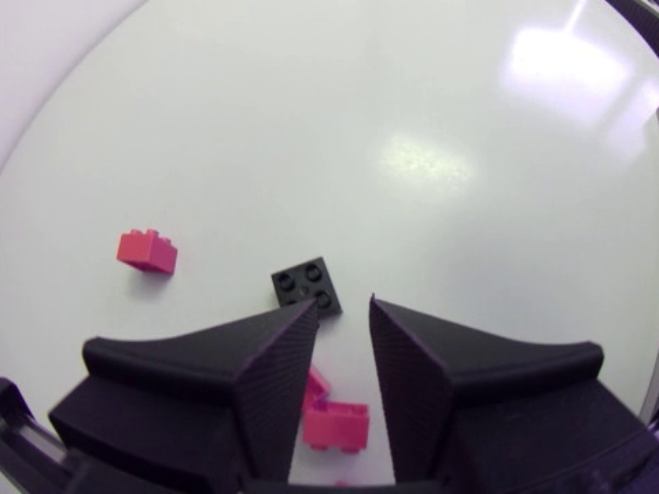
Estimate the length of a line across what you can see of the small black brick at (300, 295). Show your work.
Actual size ≈ 3.1 cm
Endpoints: (279, 303), (332, 284)
Size in the image = √((332 - 279)² + (303 - 284)²) = 56 px
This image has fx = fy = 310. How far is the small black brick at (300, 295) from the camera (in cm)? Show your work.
Distance = focal length × actual size / size in the image = 310 × 3.1 / 56 = 17.2 cm
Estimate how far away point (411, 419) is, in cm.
6.6
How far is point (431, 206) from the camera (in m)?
0.198
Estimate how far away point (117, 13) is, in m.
0.384
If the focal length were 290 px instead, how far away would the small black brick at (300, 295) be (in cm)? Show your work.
Distance = focal length × actual size / size in the image = 290 × 3.1 / 56 = 16.1 cm
